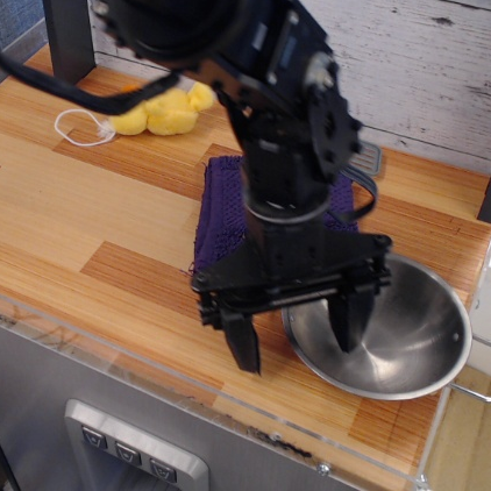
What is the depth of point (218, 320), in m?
0.363
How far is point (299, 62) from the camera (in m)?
0.255
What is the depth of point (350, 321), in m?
0.367
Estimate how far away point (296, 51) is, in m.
0.251
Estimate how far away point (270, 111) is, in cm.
26.7
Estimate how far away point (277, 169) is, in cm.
30.0
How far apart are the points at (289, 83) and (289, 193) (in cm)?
6.4
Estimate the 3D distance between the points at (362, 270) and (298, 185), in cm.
8.1
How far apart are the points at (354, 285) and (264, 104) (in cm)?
13.5
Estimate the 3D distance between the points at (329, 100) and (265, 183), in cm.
5.0
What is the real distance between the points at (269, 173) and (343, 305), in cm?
10.1
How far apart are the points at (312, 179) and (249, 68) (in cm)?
8.0
